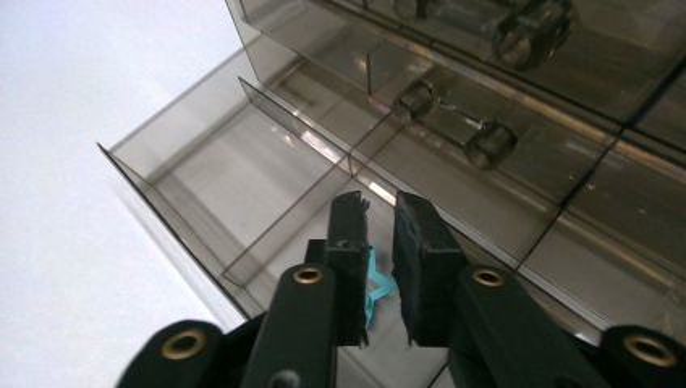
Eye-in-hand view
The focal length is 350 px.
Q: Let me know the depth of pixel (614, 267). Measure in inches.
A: 4.9 in.
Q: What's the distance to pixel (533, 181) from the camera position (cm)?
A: It's about 9.9 cm away.
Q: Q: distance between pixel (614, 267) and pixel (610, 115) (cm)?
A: approx 7.9 cm
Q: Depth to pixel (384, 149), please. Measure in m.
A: Maybe 0.161 m.
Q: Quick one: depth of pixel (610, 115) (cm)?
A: About 7.1 cm from the camera.
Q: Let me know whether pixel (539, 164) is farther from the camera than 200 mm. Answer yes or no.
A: no
